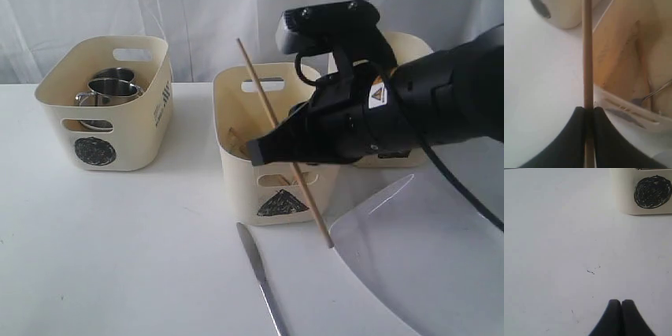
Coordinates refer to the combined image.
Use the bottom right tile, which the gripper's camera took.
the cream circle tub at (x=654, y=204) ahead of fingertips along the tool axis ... 29 cm
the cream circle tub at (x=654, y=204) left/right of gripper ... right
